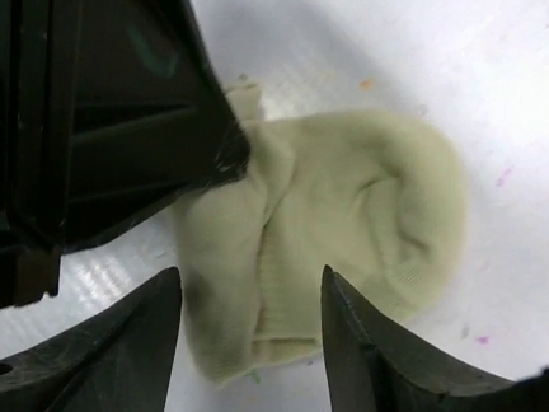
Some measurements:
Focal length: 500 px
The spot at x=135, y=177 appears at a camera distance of 12 cm.
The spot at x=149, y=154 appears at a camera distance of 12 cm.
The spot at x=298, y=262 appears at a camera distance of 16 cm.
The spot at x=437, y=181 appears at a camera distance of 16 cm.
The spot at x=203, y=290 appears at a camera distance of 16 cm.
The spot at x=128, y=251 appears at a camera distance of 17 cm.
